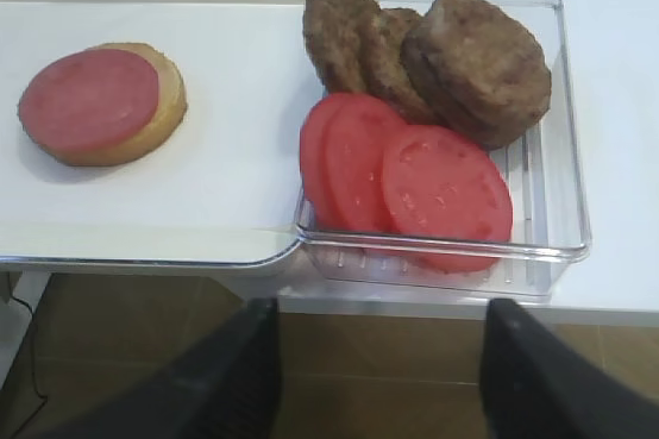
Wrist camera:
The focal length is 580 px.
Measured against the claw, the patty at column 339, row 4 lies left.
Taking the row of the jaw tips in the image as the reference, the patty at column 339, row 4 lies above it.
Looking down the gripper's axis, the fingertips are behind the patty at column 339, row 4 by 23.8cm.
